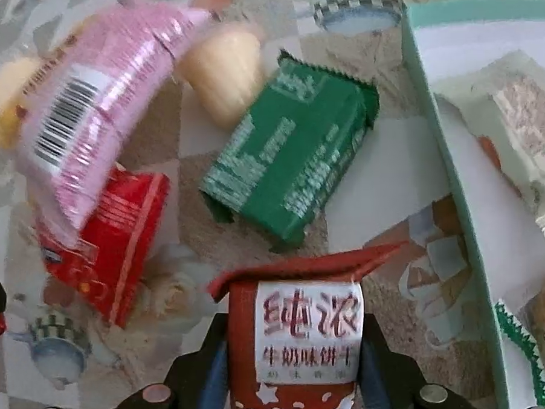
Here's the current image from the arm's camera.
With the green packet at [284, 158] as the reference, the red packet at [103, 267] lies to the left in the picture.
Which way the pink candy moves to reach the green packet at [284, 158], left or right in the image: right.
The answer for where the green packet at [284, 158] is vertically in the image relative to the red packet at [103, 267] is up.
Sliding the pink candy over to the red packet at [103, 267] would move it in the image in this vertical direction: down.
